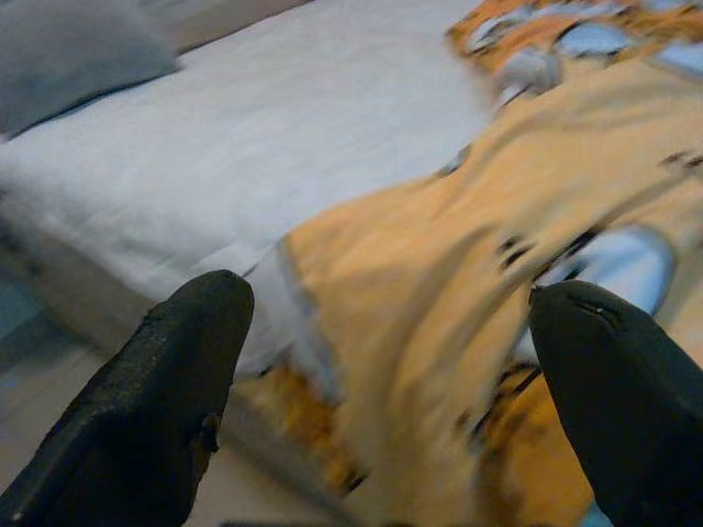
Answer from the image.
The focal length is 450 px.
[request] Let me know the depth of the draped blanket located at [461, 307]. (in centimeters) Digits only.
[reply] 30.5
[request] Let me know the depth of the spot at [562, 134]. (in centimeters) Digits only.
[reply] 38.1
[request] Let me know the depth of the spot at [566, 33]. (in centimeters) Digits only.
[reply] 49.9
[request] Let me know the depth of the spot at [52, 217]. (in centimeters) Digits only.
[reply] 71.1
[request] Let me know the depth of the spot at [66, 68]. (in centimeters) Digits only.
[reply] 88.6
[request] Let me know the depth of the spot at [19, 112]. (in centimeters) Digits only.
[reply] 86.7
